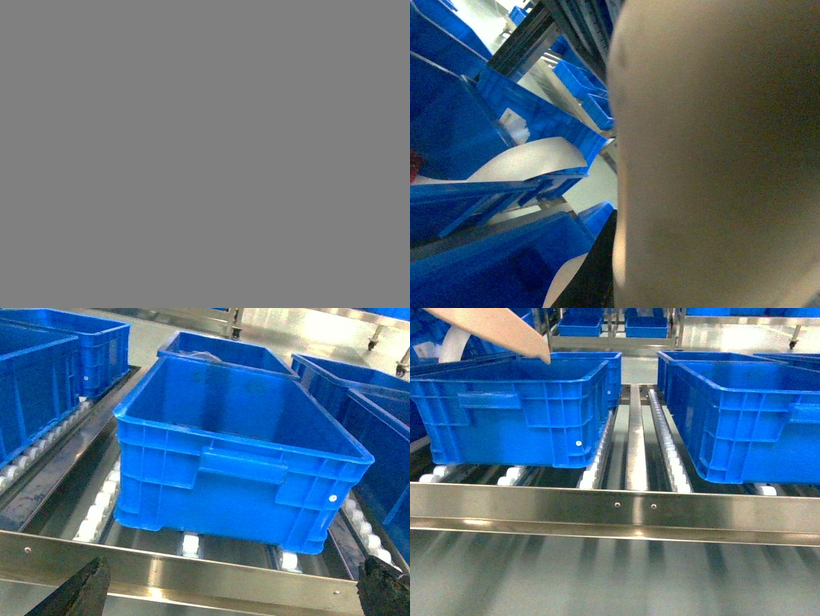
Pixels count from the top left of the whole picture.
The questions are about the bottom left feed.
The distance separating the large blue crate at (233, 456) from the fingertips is 10.1 inches.
